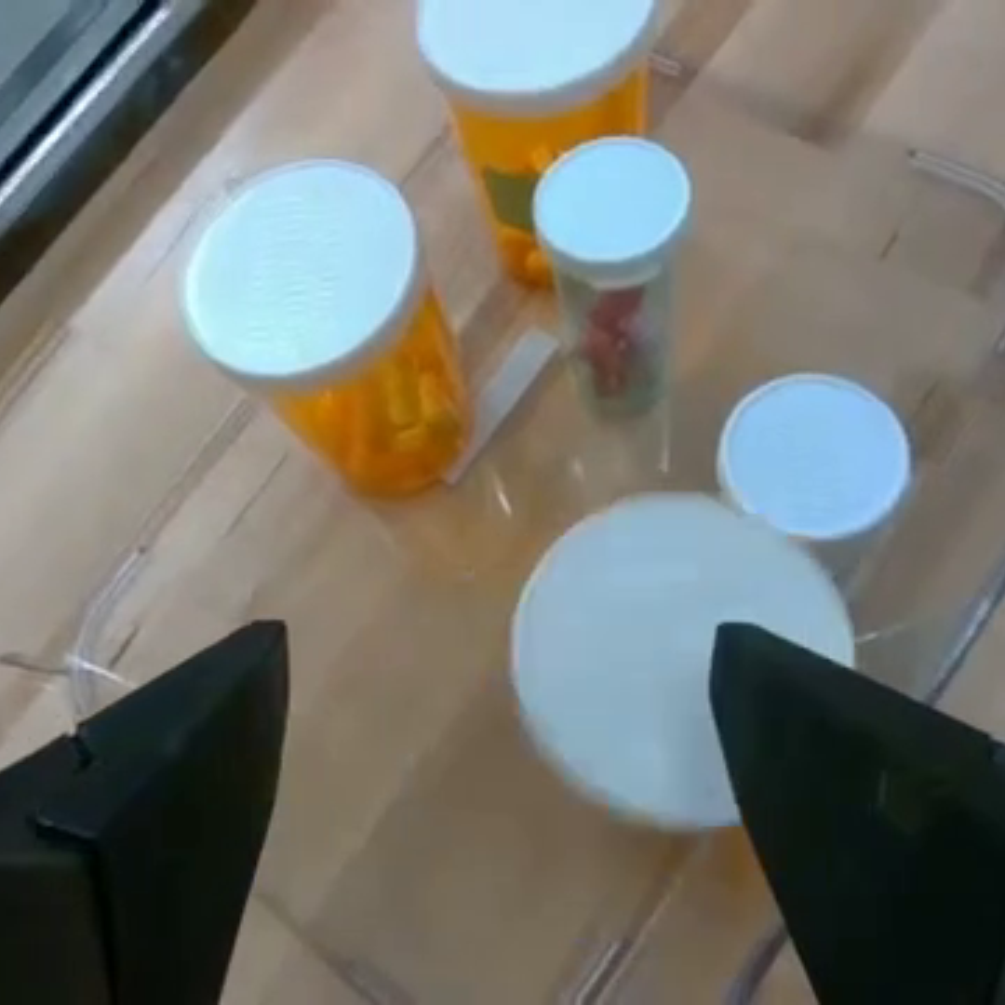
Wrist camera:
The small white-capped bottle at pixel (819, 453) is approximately 27 millimeters in width.
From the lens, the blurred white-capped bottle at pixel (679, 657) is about 131 millimeters away.
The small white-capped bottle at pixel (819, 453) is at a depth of 136 millimeters.
